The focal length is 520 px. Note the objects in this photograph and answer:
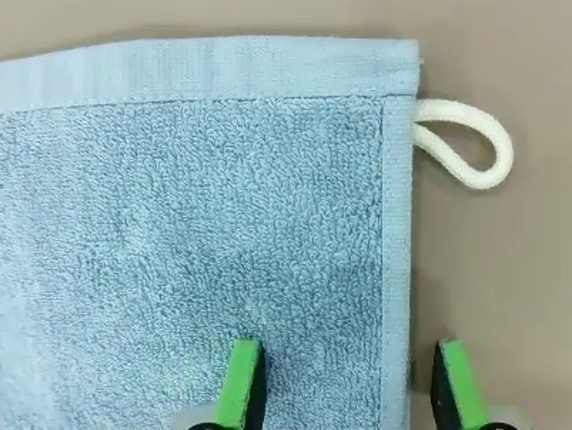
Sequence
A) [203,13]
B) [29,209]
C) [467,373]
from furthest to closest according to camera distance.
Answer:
[29,209] > [203,13] > [467,373]

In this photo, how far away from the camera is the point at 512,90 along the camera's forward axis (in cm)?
12.5

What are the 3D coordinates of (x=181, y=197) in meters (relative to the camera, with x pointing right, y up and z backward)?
(-0.030, 0.005, -0.148)

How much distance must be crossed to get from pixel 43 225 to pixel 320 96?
0.10 meters

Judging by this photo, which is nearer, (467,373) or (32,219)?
(467,373)

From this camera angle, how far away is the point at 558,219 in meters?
0.13

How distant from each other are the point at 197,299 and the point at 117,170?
0.05 m

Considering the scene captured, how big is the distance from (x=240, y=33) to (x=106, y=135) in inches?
1.99

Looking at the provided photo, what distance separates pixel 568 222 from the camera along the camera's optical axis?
0.13 metres

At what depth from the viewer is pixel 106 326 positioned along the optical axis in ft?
0.54

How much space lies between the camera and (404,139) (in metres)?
0.13

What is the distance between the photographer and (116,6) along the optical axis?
14.0 centimetres

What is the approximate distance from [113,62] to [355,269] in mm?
92

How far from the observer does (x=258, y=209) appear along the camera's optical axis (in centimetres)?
14.2

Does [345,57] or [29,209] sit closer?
[345,57]

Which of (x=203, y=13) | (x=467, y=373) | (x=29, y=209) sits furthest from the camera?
(x=29, y=209)

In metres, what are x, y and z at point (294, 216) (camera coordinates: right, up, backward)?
(0.002, 0.000, -0.140)

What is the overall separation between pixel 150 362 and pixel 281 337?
0.163ft

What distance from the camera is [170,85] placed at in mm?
141

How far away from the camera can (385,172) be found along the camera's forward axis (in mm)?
131

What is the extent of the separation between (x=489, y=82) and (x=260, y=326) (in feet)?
0.31

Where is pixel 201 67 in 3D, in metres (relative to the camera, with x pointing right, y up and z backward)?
(-0.024, 0.040, -0.138)

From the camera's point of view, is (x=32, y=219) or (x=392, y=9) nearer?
(x=392, y=9)
